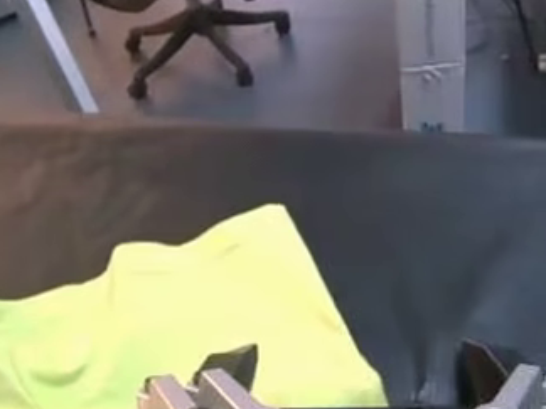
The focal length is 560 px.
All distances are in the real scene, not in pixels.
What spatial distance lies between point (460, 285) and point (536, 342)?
0.135ft

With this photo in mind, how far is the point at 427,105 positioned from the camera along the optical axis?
3.306 ft

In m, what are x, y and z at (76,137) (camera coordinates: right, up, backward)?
(-0.130, 0.045, -0.389)

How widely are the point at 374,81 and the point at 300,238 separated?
5.319 ft

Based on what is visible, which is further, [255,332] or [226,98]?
[226,98]

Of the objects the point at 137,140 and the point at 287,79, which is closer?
the point at 137,140

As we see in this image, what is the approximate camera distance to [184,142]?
0.362 meters

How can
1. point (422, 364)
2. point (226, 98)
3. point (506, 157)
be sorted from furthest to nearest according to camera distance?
point (226, 98) > point (506, 157) > point (422, 364)

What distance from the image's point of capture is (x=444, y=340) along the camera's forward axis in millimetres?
226

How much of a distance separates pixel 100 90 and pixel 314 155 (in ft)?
6.189

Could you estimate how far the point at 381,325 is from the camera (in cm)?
23.8

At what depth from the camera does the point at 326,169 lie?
12.48 inches

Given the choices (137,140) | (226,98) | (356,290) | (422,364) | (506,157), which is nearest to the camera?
(422,364)

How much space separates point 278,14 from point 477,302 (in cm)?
194.3

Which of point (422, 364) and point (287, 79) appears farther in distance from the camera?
point (287, 79)

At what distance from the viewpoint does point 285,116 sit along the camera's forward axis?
1.763 m

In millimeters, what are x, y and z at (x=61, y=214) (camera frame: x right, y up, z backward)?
(-121, -6, -337)

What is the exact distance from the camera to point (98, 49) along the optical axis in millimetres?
2278

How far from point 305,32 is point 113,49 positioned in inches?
29.62

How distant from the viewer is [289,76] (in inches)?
75.81

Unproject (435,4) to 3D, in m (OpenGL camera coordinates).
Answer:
(0.264, 0.324, -0.882)

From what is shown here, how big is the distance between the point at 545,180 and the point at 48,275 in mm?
265

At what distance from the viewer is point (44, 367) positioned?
0.253m
